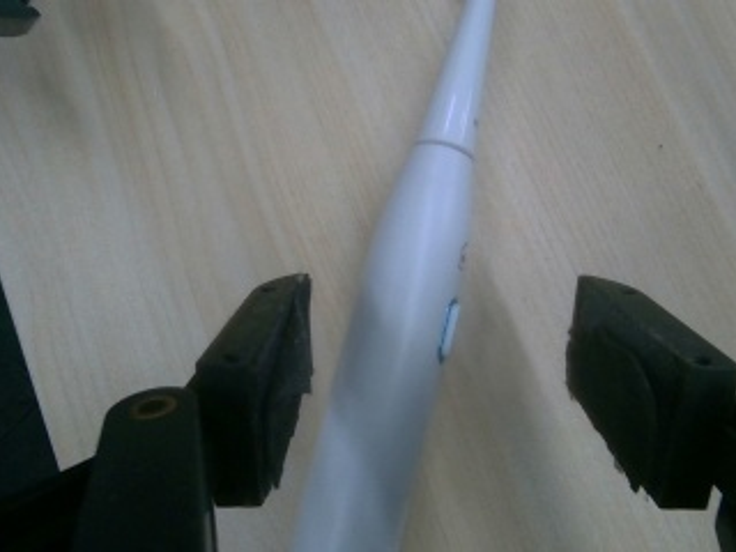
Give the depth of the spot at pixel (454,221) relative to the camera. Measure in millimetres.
The depth of the spot at pixel (454,221) is 118 millimeters.
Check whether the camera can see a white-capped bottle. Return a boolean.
False
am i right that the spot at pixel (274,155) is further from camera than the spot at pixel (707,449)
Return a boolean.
True
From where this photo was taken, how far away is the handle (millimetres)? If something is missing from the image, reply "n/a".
Measured from the camera, the handle is 112 millimeters away.
